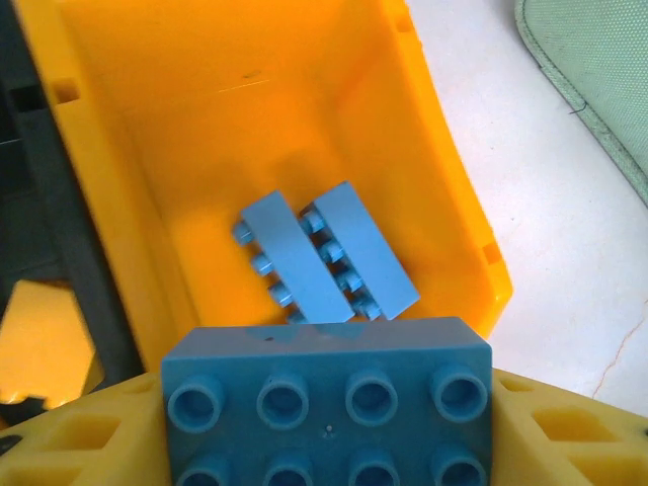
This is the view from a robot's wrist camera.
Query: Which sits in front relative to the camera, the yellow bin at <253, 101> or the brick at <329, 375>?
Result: the brick
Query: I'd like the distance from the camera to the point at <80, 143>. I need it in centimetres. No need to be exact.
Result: 11 centimetres
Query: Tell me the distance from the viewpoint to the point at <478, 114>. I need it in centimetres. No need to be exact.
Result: 24 centimetres
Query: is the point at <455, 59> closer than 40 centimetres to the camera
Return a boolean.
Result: true
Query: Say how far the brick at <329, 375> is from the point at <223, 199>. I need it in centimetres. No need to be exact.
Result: 14 centimetres
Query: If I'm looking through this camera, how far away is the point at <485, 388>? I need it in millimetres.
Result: 72 millimetres
